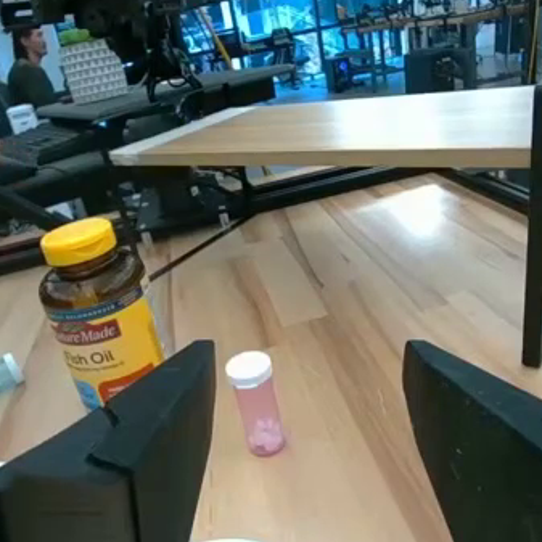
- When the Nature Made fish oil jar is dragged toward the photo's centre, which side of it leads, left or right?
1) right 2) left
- 1) right
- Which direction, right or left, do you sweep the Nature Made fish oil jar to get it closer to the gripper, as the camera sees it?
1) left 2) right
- 2) right
